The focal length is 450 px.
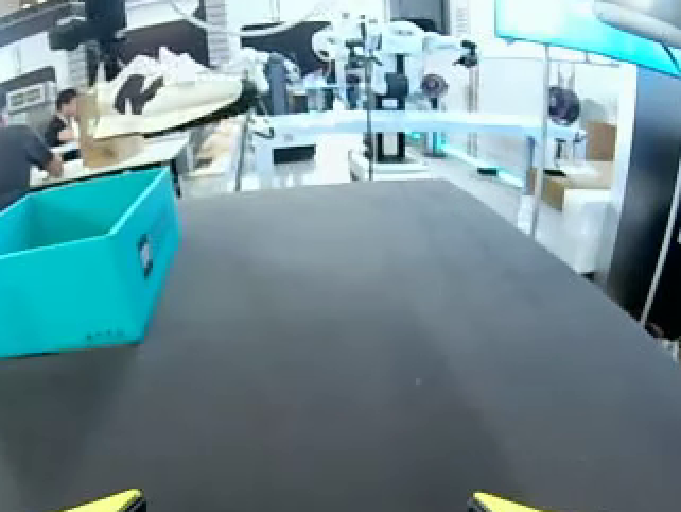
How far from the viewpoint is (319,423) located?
0.373 meters

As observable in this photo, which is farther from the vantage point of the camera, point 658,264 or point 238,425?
point 658,264

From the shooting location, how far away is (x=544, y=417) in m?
0.370

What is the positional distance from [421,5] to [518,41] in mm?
4922

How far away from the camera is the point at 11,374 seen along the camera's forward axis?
0.426 meters

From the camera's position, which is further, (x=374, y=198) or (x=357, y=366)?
(x=374, y=198)

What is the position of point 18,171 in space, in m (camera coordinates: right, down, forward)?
(-1.351, -0.425, 1.539)

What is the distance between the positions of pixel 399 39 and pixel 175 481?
3.092 m

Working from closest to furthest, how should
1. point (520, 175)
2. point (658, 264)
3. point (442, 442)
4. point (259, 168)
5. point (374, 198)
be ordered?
point (442, 442) < point (374, 198) < point (658, 264) < point (259, 168) < point (520, 175)

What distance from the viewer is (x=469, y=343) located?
0.484 m

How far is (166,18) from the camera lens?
580.7 cm

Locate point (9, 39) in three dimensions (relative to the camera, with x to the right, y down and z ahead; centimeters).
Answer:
(-497.5, -369.6, 502.1)

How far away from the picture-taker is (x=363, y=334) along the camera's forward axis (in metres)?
0.503

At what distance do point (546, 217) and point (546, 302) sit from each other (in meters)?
1.780

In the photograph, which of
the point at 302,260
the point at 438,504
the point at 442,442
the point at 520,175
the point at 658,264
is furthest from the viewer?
the point at 520,175

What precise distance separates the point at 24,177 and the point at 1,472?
1.738 meters

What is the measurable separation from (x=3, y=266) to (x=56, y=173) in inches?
69.75

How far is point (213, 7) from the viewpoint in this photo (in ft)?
19.447

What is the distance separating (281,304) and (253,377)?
0.149m

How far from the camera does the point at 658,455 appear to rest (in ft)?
1.015

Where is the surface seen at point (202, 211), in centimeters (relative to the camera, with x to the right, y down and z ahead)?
(-30.1, -10.4, 95.7)

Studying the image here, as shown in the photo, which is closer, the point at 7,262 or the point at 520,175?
the point at 7,262

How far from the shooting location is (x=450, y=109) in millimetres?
5556
